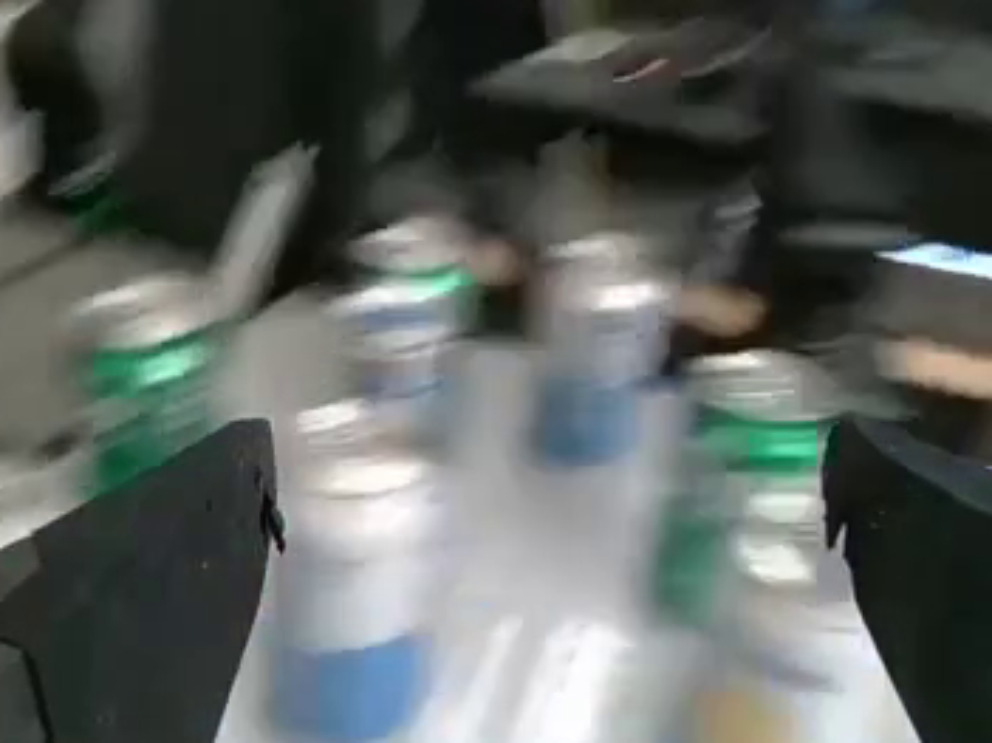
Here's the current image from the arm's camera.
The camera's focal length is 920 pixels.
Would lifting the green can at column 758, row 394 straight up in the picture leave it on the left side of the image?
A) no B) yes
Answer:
A) no
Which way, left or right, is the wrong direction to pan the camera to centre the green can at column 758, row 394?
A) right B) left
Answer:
B) left
